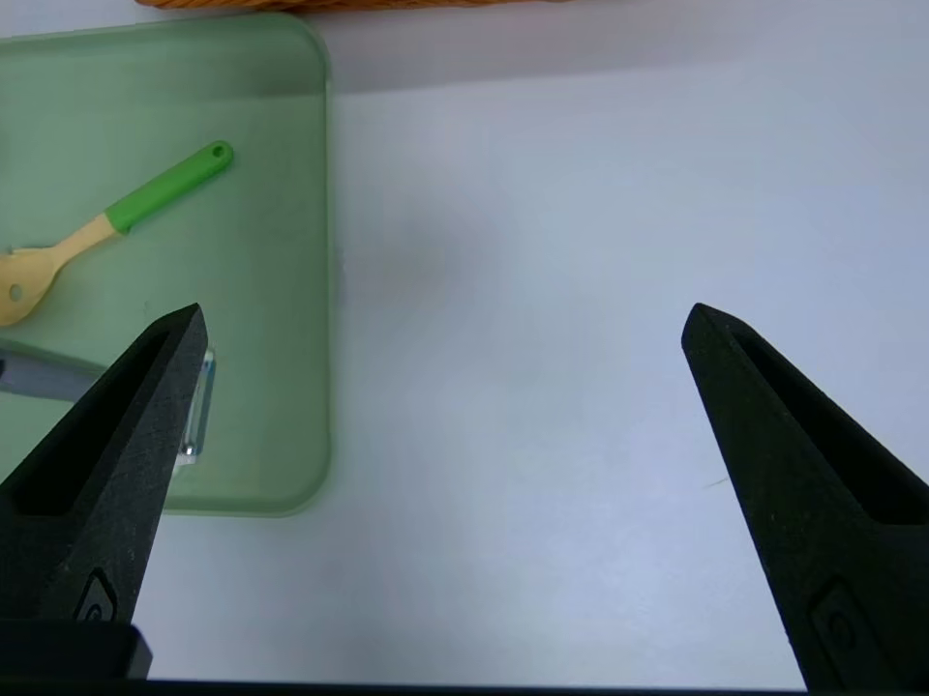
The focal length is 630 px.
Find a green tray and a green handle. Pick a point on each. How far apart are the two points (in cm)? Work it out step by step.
Green tray: at (23, 127), depth ≈ 36.5 cm
Green handle: at (209, 160), depth ≈ 33.6 cm
Gap in the image plane ≈ 12.1 cm
Depth gap = 36.5 - 33.6 = 2.9 cm
Distance = √(gap in the image plane² + depth gap²) = √(12.1² + 2.9²) = 12.4 cm
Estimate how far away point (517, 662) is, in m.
0.320
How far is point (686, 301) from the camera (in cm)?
31.2
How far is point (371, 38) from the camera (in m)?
0.339
